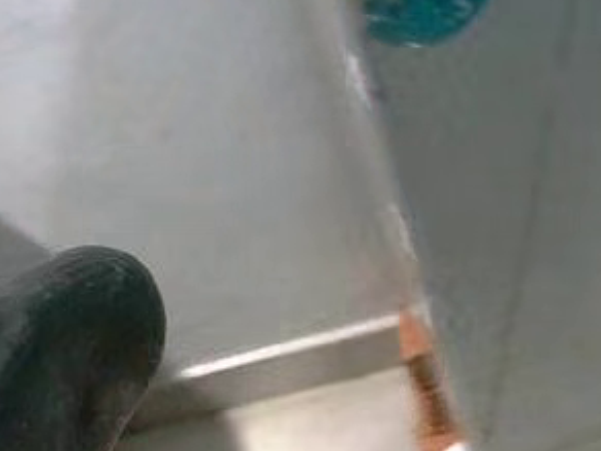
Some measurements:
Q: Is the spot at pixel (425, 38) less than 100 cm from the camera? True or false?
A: True.
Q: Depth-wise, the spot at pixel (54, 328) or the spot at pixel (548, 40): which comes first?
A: The spot at pixel (54, 328).
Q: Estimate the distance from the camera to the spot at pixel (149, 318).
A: 10 cm.
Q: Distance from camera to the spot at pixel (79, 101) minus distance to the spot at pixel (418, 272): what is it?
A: 46 cm.
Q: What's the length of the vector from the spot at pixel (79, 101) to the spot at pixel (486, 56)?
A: 67 cm.
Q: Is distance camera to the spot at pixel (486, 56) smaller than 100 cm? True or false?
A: True.
